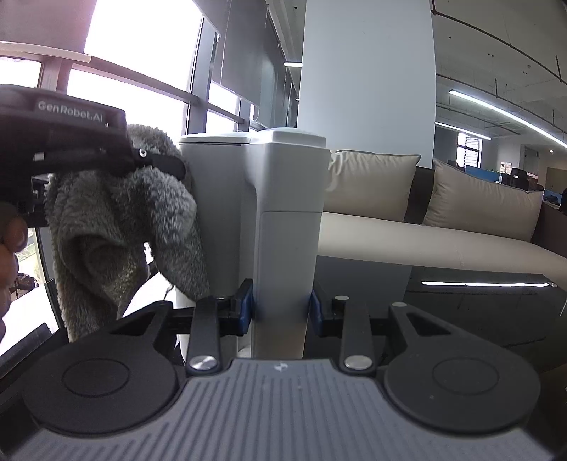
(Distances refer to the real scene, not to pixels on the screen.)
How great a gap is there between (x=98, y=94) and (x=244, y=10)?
2428mm

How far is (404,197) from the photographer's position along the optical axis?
4.667 ft

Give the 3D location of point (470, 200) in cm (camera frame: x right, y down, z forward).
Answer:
(112.0, -16.4, 127.5)

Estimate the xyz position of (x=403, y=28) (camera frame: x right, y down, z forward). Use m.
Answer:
(0.893, -1.481, 1.372)

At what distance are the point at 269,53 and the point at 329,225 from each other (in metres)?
4.621

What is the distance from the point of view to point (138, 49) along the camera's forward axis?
4.313 ft

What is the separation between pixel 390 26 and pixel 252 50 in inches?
93.89

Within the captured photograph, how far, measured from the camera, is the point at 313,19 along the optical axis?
1.484 m

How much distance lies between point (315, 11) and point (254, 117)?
2.818 meters

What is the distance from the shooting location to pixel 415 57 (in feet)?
4.680

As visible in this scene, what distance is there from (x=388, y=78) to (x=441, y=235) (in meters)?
1.150

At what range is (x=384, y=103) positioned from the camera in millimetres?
1569

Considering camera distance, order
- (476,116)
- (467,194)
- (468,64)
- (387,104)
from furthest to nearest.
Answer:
(476,116) → (468,64) → (387,104) → (467,194)

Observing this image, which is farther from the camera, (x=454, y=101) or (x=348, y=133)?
(x=454, y=101)

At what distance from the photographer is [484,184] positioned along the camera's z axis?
1267 millimetres

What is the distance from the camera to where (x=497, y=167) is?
5.141 metres

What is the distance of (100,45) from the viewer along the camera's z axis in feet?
3.098

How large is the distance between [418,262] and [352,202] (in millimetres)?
614

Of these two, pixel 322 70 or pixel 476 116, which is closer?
pixel 322 70

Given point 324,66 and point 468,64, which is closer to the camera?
point 324,66

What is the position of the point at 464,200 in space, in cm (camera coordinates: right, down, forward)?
(108.0, -16.5, 128.9)

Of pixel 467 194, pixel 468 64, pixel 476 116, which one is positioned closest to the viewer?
pixel 467 194

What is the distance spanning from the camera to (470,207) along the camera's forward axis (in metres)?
1.283
